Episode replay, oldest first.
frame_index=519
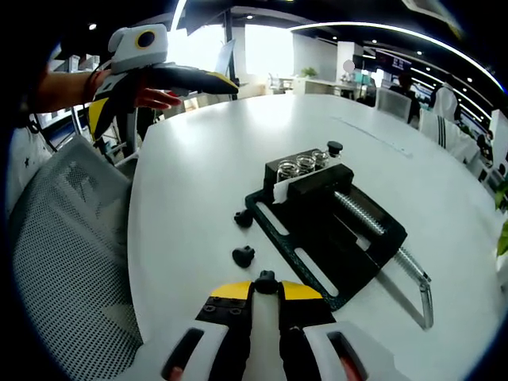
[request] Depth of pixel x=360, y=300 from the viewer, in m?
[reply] 0.109 m.
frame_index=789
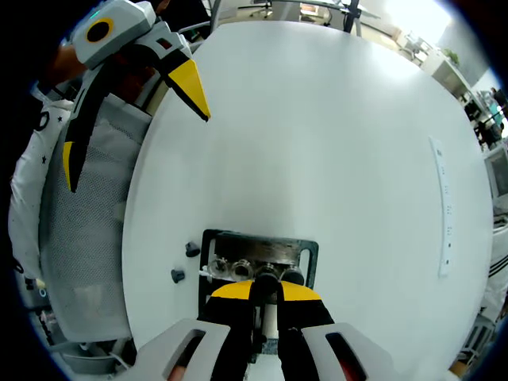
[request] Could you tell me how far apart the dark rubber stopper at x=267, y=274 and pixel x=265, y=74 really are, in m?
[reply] 0.318 m.
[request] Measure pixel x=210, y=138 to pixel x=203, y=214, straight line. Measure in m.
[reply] 0.111 m.
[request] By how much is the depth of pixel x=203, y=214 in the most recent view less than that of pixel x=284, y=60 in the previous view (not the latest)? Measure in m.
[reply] 3.480 m.
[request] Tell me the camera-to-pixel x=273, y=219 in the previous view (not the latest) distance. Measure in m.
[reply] 0.177 m.
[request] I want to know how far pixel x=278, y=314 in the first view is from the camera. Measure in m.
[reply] 0.109 m.
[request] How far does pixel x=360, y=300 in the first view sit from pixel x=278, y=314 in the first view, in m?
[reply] 0.072 m.
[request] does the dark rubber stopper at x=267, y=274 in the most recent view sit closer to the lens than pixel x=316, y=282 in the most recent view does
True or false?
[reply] True.
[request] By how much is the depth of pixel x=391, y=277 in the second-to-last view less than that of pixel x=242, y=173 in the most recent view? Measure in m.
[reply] 0.093 m.
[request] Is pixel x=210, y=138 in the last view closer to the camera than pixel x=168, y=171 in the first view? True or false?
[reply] True.
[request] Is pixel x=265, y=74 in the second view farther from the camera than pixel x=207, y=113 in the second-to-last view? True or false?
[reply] False.
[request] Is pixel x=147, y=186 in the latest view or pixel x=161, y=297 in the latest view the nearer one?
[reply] Pixel x=161, y=297 in the latest view.
